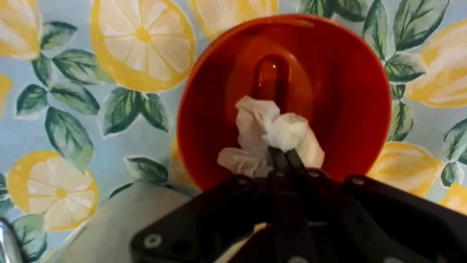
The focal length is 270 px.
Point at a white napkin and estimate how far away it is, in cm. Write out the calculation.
Position in the image: (282, 132)
Opposite edges: (239, 134), (322, 150)
Apparent size = sqrt((322 - 239)**2 + (150 - 134)**2) = 85 px
True size ~ 5.5 cm
Depth = focal length * true size / apparent size = 270 * 5.5 / 85 = 17.5 cm
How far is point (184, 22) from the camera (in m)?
0.195
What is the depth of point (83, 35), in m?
0.195
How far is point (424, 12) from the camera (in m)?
0.201
